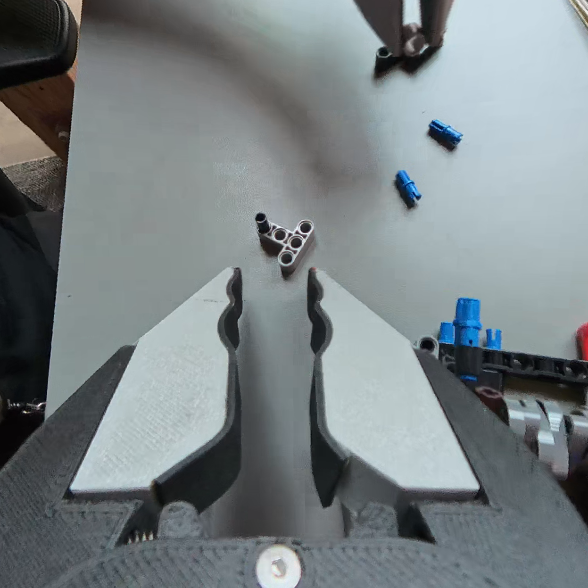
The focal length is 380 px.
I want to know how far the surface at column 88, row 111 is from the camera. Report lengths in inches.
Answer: 8.3 in
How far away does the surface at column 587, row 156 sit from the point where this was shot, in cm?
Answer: 16.7 cm
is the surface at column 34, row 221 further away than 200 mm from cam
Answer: Yes
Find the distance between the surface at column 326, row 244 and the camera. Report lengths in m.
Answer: 0.168 m
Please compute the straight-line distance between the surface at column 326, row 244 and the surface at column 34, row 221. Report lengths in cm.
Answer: 31.4 cm
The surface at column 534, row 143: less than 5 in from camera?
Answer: No
